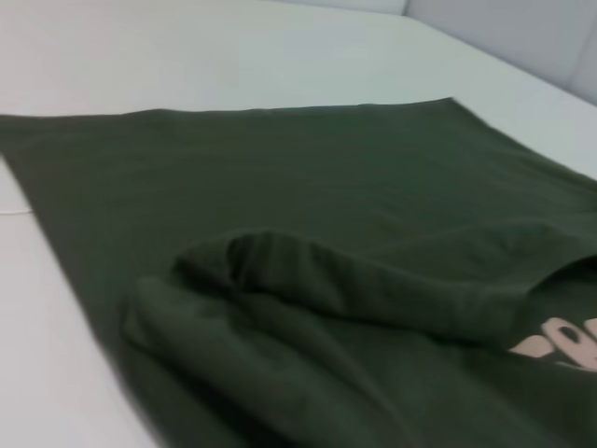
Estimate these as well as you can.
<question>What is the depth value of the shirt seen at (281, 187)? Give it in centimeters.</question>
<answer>42.5 cm</answer>
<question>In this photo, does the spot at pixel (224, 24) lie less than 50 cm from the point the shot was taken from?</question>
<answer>No</answer>
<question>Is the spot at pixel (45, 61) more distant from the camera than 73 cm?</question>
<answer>No</answer>
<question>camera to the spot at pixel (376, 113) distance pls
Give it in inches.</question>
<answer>24.6 in</answer>
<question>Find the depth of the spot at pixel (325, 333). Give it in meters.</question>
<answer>0.285 m</answer>
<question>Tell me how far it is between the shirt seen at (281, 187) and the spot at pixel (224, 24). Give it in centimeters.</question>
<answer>44.8 cm</answer>
